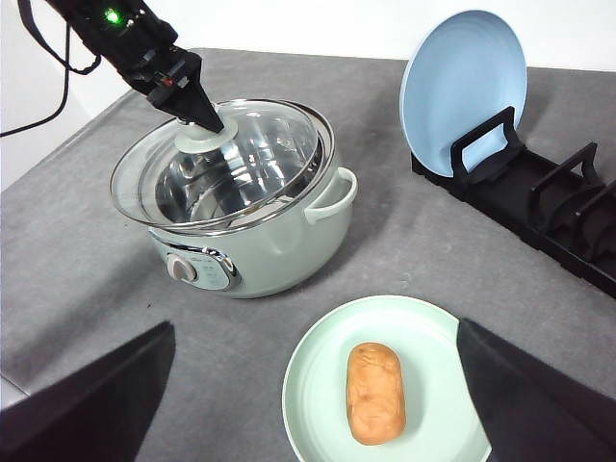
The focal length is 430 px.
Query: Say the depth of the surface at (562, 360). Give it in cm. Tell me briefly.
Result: Along the camera's viewing axis, the surface at (562, 360) is 41.6 cm out.
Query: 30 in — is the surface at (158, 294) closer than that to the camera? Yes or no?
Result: yes
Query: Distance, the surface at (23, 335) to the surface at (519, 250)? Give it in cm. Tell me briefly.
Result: The surface at (519, 250) lies at a distance from the surface at (23, 335) of about 63.7 cm.
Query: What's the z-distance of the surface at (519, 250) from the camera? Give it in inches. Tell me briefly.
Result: The depth of the surface at (519, 250) is 19.9 in.
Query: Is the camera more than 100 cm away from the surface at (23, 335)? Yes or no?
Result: no
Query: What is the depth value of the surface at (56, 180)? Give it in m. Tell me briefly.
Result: Looking through the camera, the surface at (56, 180) is about 0.812 m away.
